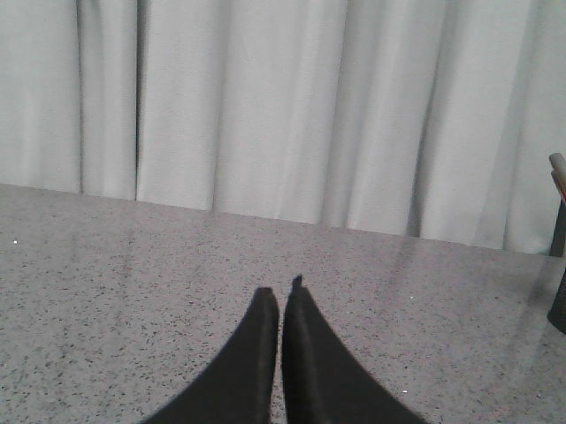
Operator: Between the spot at [369, 366] and the spot at [493, 41], which is further from where the shot was taken? Reply in plain English.
Robot: Between the spot at [369, 366] and the spot at [493, 41], the one that lies farther from the camera is the spot at [493, 41].
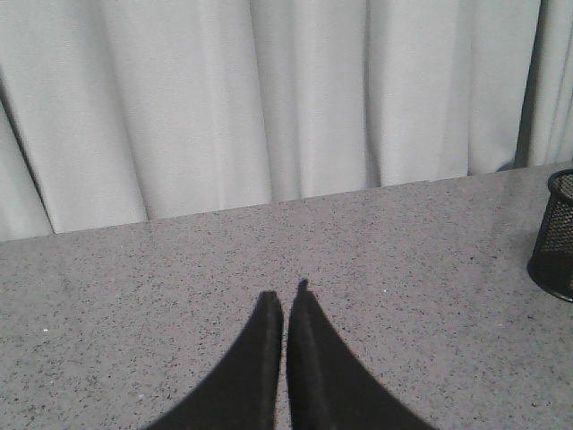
Operator: Between the spot at [389, 336] and the spot at [504, 205], which is further from where the shot was taken? Reply in plain English.
Robot: Between the spot at [389, 336] and the spot at [504, 205], the one that lies farther from the camera is the spot at [504, 205].
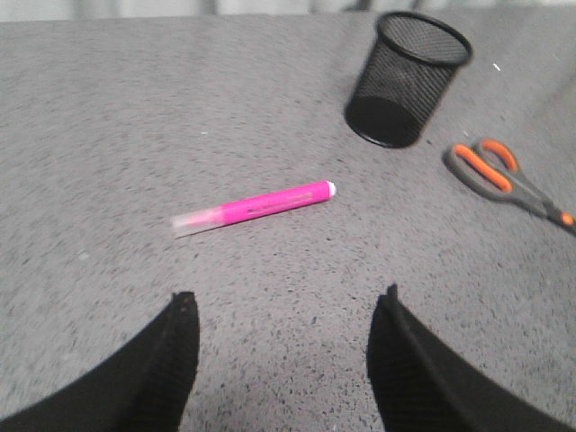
Operator: Between the spot at [549, 138] and the spot at [380, 407], which is further from where the shot was taken? Reply in plain English.
Robot: Between the spot at [549, 138] and the spot at [380, 407], the one that lies farther from the camera is the spot at [549, 138].
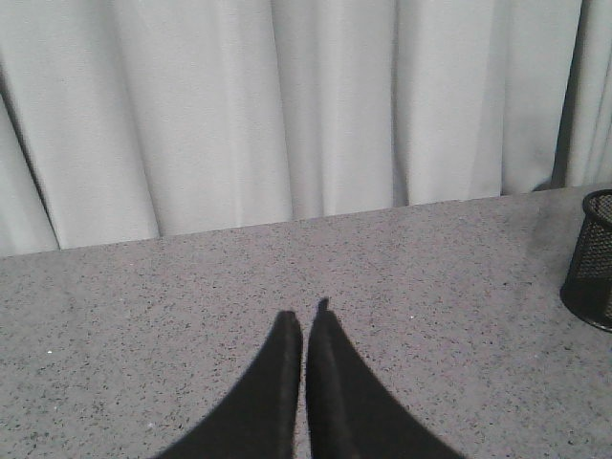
Operator: Between the spot at [487, 142] and the spot at [582, 402], which is further from where the shot was taken? Reply in plain English.
Robot: Between the spot at [487, 142] and the spot at [582, 402], the one that lies farther from the camera is the spot at [487, 142].
